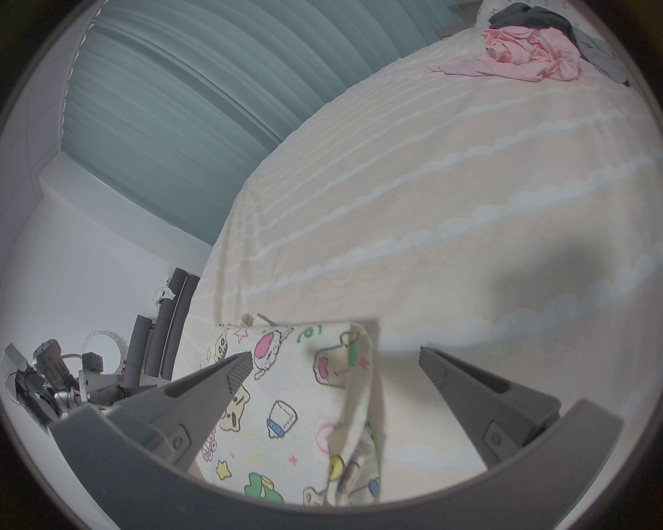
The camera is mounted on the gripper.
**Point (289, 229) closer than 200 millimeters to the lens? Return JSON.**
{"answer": false}

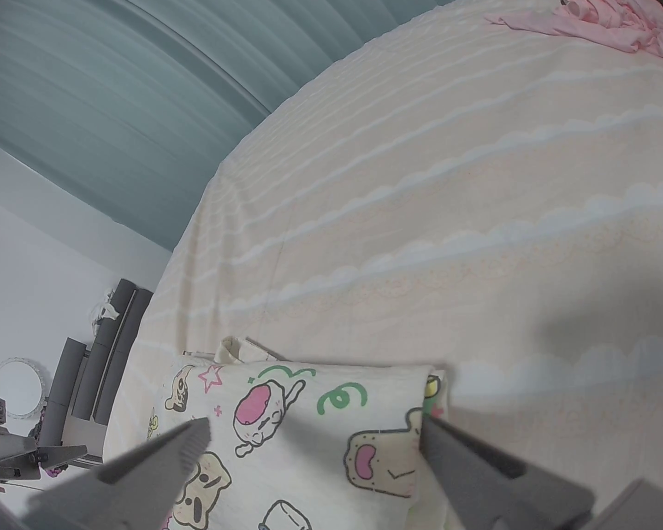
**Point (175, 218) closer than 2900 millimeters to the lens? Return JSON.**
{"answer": true}

